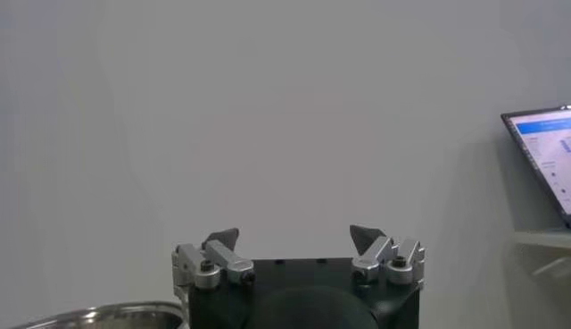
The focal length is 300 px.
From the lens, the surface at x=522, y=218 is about 0.561 meters away.
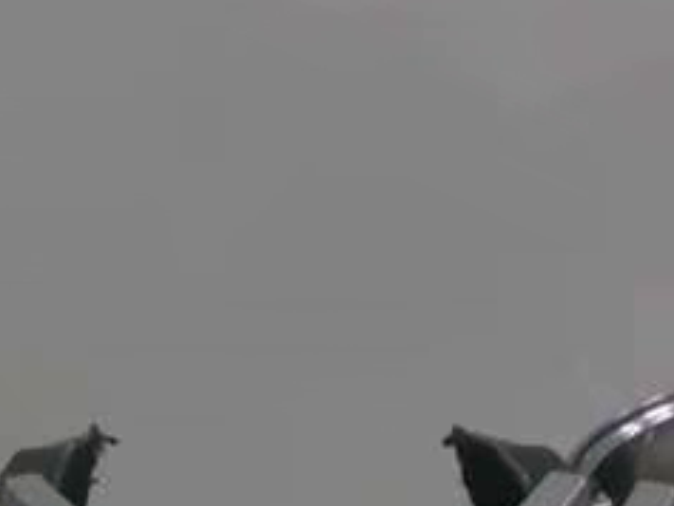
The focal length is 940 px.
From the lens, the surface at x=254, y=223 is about 0.643 meters away.
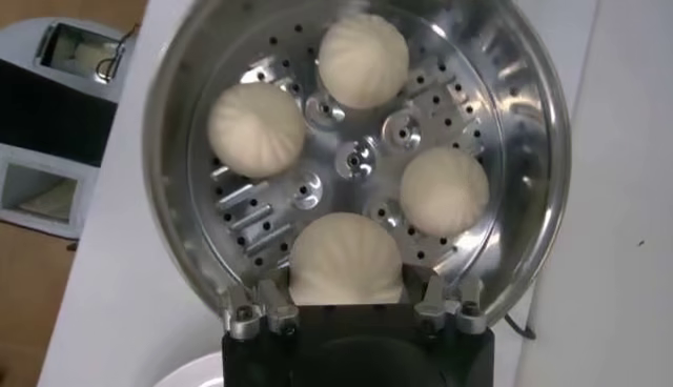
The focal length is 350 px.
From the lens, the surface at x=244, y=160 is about 0.262 meters away.
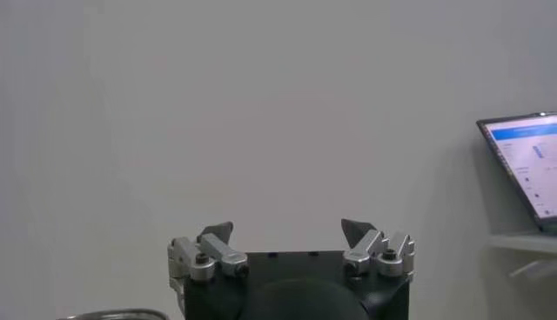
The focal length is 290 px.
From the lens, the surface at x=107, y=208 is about 0.597 meters away.
